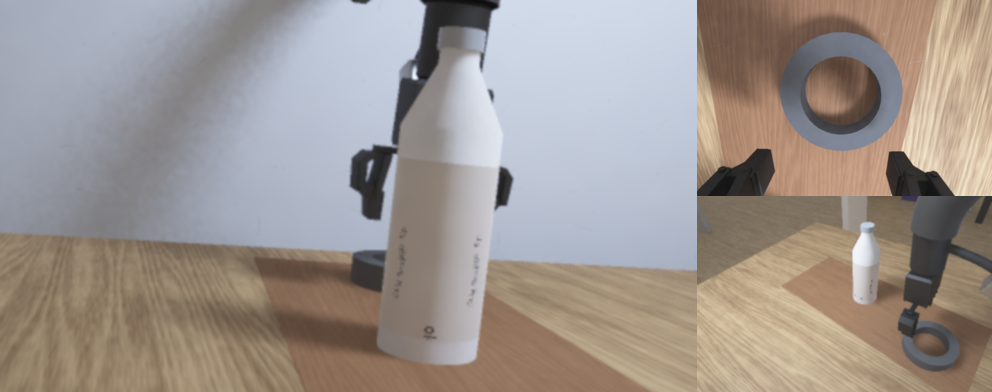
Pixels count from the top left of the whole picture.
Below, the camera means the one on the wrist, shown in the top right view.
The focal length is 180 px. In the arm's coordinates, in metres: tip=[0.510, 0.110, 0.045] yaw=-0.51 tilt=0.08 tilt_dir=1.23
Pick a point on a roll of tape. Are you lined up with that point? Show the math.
Roll of tape: pixel (824, 128)
Spot straight below the gripper: (833, 136)
Offset right in the image ≈ -0.009 m
Offset up in the image ≈ 0.006 m
Image right, in the arm's axes = (cos(yaw), sin(yaw)) = (cos(-0.51), sin(-0.51)) = (0.873, -0.488)
Image up, in the arm's axes = (-sin(yaw), cos(yaw)) = (0.488, 0.873)
Move = offset right * image right + offset up * image up = -0.009 * (0.873, -0.488) + 0.006 * (0.488, 0.873) = (-0.005, 0.010) m
Goal = tip + move = (0.510, 0.110) + (-0.005, 0.010) = (0.505, 0.120) m
Distance to move = sqrt((-0.005)^2 + 0.010^2) = 0.011 m
Lined up (within 0.02 m)? 0.011 < 0.02, so yes
